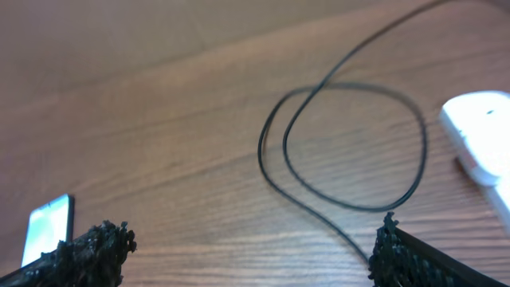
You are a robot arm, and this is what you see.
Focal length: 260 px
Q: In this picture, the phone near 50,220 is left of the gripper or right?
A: left
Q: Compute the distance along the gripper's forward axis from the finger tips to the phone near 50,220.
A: about 23.4 centimeters
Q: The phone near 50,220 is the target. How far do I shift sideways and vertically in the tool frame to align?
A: 31.2 centimeters left, 20.0 centimeters down
